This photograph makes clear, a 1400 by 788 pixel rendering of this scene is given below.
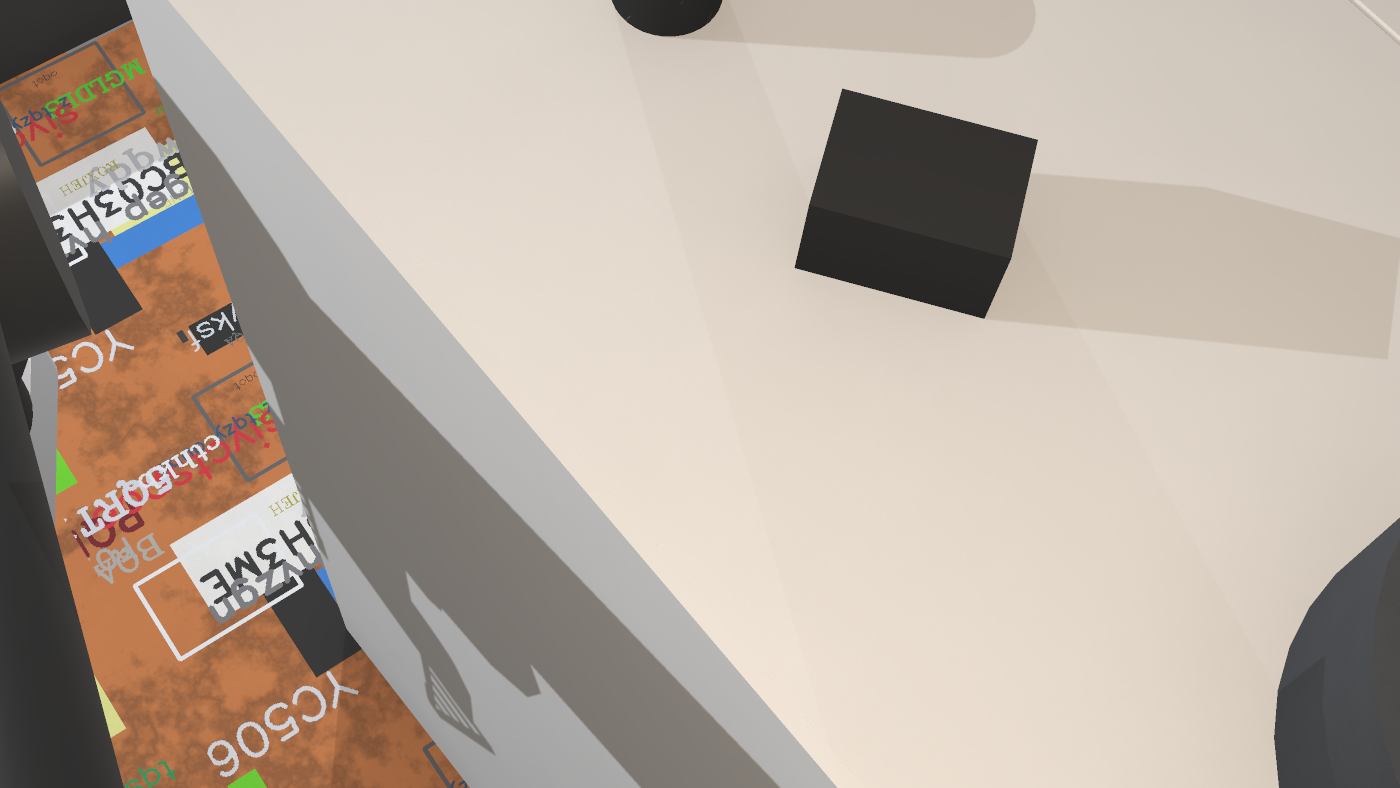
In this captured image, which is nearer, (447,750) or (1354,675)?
(1354,675)

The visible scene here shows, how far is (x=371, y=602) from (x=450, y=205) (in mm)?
392

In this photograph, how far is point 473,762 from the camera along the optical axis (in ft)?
2.615

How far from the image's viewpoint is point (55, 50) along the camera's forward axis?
3.350 feet

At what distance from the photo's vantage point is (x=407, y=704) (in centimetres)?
87.6

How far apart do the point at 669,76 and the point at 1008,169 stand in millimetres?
82

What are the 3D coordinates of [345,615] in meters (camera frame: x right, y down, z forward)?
(-0.167, 0.104, 0.866)

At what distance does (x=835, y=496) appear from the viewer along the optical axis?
371mm

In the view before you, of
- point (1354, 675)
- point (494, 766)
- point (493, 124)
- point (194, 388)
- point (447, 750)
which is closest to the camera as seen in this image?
point (1354, 675)

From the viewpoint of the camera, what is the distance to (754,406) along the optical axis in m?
0.379

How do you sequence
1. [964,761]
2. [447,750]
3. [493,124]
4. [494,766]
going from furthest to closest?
[447,750] → [494,766] → [493,124] → [964,761]

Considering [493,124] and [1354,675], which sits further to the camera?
[493,124]

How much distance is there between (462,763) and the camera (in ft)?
2.736

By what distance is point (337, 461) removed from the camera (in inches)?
23.92

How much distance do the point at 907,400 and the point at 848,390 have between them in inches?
0.49

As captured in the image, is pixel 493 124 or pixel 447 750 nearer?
pixel 493 124

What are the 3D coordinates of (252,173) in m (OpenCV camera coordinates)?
(-0.109, -0.054, 0.448)

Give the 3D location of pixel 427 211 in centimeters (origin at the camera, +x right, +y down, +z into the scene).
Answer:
(-5.8, -3.9, 39.3)

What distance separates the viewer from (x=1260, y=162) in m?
0.412

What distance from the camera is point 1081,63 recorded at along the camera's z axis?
1.380ft

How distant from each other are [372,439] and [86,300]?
493mm

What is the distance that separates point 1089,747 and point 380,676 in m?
0.587

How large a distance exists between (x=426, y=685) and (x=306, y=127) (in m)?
0.413
